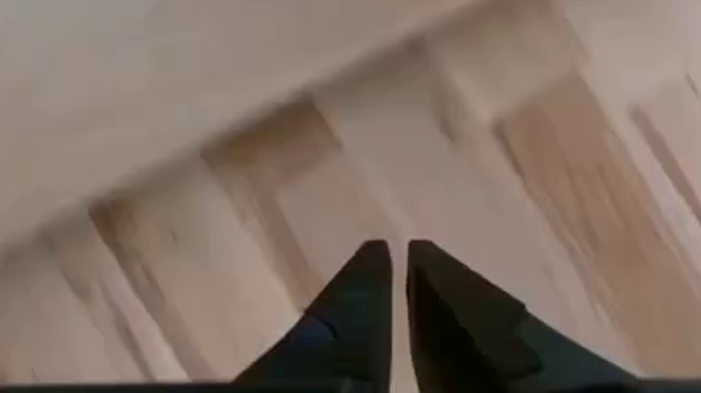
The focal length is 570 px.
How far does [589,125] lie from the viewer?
0.195 meters

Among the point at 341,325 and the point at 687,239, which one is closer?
the point at 341,325

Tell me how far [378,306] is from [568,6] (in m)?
0.158

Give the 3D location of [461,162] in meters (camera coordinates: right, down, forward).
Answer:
(0.038, -0.012, 0.196)

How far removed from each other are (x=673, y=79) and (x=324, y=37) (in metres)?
0.121

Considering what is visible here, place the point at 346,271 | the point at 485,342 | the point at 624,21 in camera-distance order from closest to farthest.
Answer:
the point at 485,342 → the point at 346,271 → the point at 624,21

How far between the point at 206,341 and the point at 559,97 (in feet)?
0.485

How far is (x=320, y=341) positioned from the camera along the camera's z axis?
0.221 ft

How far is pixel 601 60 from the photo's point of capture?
7.64 inches

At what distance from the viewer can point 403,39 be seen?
193 millimetres

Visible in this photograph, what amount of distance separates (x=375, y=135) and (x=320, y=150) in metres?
0.019

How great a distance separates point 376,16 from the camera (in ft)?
0.619

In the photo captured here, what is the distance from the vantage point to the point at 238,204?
198 mm

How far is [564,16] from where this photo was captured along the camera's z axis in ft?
0.637

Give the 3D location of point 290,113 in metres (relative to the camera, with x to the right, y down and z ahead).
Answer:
(-0.021, -0.029, 0.197)

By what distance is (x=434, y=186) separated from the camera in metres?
0.196

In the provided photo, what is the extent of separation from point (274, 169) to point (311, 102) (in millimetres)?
26

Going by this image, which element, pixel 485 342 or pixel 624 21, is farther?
pixel 624 21

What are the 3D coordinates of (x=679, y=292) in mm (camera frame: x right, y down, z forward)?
(112, 33, 196)

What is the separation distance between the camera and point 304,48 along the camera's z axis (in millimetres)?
188

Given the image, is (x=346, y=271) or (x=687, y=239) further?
(x=687, y=239)

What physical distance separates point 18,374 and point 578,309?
195 mm

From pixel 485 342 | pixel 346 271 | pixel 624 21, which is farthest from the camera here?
pixel 624 21
